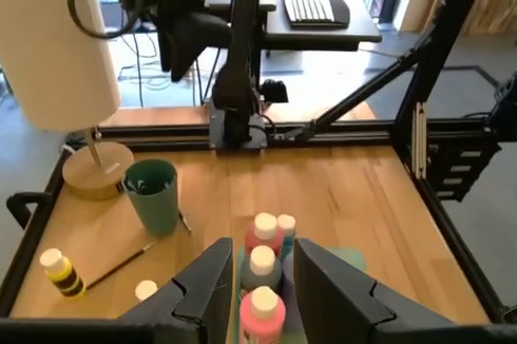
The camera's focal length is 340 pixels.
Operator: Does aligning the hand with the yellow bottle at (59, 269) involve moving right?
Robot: Nope.
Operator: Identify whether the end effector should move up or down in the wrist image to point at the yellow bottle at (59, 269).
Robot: Down.
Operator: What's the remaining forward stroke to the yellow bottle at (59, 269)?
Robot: 30.5 centimeters.
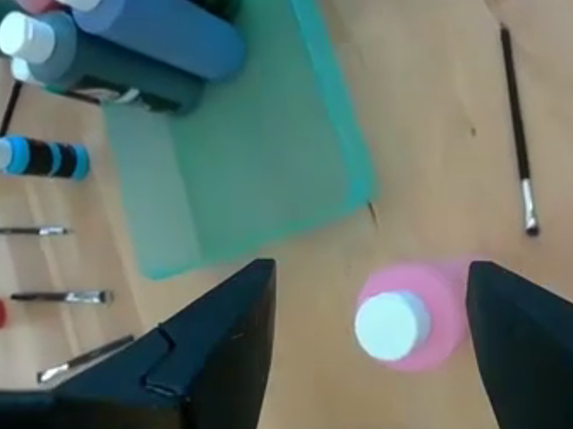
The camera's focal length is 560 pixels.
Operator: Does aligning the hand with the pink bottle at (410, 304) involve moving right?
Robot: Yep.
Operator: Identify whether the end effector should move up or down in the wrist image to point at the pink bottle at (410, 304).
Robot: Down.
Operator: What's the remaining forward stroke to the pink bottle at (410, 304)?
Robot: 10.1 centimeters.
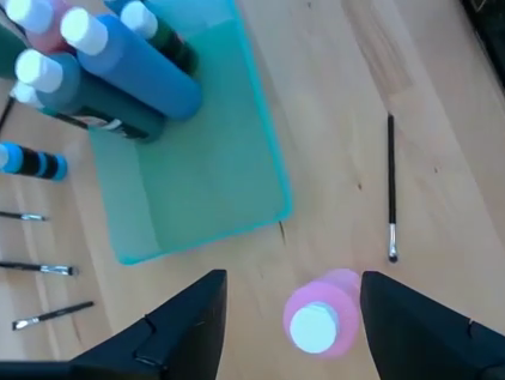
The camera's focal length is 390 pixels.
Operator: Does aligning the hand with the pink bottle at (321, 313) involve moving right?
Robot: Yep.
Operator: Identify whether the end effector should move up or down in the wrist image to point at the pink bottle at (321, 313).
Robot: Down.
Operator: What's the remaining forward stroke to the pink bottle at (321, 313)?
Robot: 9.6 centimeters.
